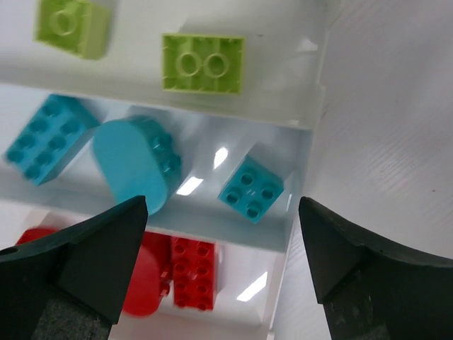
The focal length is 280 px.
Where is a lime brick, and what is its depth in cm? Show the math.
Position in the image: (202, 64)
Opposite edges: (163, 62), (243, 66)
Size in the image = sqrt((243 - 163)**2 + (66 - 62)**2) = 80 px
Physical size ~ 4.6 cm
Distance from the camera = focal length * physical size / size in the image = 280 * 4.6 / 80 = 16.1 cm
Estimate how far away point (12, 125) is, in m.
0.21
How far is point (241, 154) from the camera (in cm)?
19.2
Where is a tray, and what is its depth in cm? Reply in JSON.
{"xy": [284, 32], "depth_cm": 16.7}
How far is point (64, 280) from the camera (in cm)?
7.9
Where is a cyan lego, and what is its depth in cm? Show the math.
Position in the image: (54, 136)
Opposite edges: (23, 174), (80, 103)
Size in the image = sqrt((80 - 23)**2 + (174 - 103)**2) = 91 px
Physical size ~ 6.5 cm
Distance from the camera = focal length * physical size / size in the image = 280 * 6.5 / 91 = 20.0 cm
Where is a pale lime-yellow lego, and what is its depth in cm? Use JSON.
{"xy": [73, 26], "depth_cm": 16.3}
